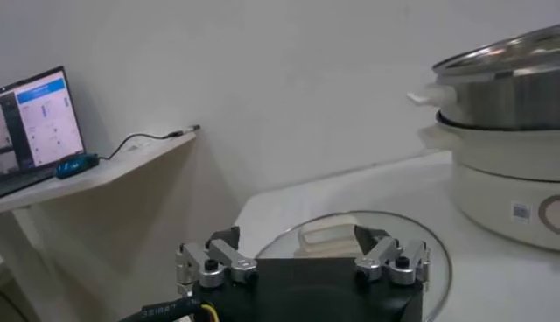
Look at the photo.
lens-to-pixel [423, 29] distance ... 61.1 centimeters
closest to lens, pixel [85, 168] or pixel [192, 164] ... pixel [85, 168]
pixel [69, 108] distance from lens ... 71.3 centimeters
